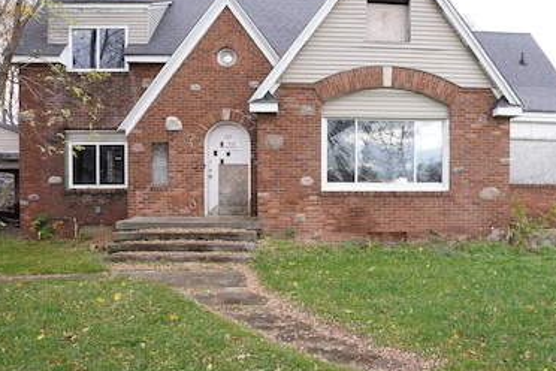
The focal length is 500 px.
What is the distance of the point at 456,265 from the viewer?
883cm

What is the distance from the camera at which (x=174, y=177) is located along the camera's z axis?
12.9 meters

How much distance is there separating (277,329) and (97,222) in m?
10.5

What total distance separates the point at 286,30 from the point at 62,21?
651 cm

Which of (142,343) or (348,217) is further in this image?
(348,217)

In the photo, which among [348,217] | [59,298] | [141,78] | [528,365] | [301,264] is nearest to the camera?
[528,365]

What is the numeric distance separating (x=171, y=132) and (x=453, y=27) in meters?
7.27

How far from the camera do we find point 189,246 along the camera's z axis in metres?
10.4

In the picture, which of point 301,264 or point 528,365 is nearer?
point 528,365

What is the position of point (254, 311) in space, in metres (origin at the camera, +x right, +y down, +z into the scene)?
(-0.29, 1.64, 6.47)

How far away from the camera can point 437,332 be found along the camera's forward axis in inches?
206

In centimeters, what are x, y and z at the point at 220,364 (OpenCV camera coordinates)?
(-51, 162, 453)

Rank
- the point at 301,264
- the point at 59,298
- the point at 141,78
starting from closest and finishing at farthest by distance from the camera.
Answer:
the point at 59,298
the point at 301,264
the point at 141,78

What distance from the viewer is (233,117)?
12948 millimetres

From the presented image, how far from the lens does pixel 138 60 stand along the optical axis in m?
14.5

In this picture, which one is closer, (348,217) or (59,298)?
(59,298)

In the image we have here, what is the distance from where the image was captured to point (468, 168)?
1119 cm

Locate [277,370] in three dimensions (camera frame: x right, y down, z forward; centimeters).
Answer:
(0, 163, 437)

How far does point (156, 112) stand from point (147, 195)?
6.81 feet

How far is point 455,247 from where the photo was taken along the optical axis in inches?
411

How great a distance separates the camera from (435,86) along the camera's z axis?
11161mm

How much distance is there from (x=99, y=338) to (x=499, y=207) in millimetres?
9216

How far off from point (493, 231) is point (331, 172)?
4.06m
